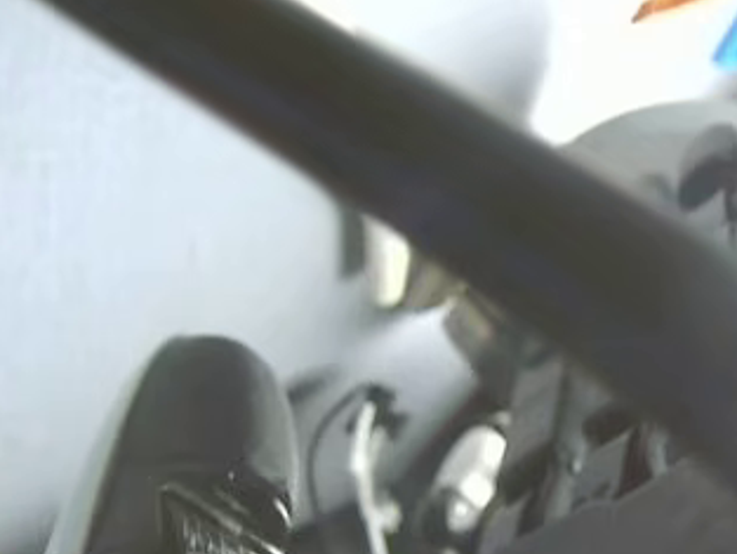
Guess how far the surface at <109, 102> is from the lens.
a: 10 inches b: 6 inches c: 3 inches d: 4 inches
a: 10 inches
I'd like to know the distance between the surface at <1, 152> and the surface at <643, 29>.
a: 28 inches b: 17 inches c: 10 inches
c: 10 inches
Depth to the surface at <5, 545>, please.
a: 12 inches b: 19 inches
b: 19 inches
